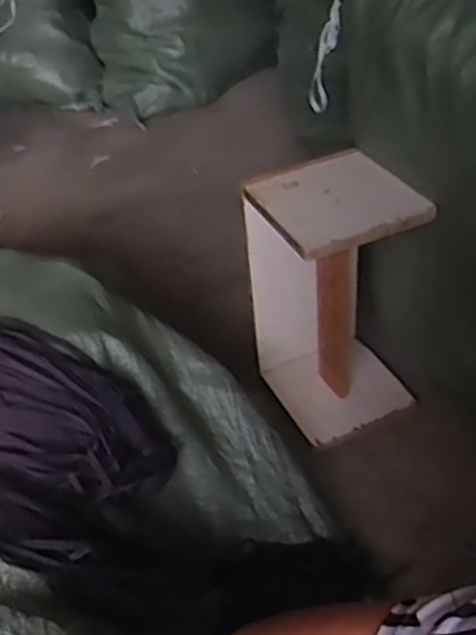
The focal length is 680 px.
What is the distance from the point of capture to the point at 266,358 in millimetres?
1321

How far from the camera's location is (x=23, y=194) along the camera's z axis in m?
2.083

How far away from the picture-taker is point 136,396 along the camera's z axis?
0.919 metres

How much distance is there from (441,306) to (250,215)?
39.0 centimetres

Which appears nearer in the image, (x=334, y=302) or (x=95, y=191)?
(x=334, y=302)

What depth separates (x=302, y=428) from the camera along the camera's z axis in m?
1.263

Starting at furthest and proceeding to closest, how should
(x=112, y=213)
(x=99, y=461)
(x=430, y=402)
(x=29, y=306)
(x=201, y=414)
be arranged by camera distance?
(x=112, y=213) → (x=430, y=402) → (x=201, y=414) → (x=29, y=306) → (x=99, y=461)

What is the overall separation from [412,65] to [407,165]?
0.624 feet

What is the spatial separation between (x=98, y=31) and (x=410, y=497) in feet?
6.827

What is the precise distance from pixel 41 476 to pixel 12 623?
17.6cm

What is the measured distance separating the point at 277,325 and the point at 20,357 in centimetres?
56.3

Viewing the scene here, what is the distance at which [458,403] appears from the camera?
1.079 metres

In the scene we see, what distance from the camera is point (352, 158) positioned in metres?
1.131

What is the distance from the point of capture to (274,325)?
1269 millimetres

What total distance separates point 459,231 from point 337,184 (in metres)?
0.200

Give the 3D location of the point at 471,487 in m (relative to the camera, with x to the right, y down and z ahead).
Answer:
(0.365, 0.265, 1.052)

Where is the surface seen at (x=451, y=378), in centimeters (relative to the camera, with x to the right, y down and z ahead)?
(34.6, 9.9, 109.4)

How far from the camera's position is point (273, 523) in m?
1.003

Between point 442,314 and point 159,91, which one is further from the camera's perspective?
point 159,91

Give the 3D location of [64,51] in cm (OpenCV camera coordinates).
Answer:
(-59.9, -92.1, 239.1)

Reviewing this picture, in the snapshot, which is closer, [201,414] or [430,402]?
[201,414]

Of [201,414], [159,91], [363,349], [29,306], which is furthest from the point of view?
[159,91]

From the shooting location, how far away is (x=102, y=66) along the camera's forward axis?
252.9 cm
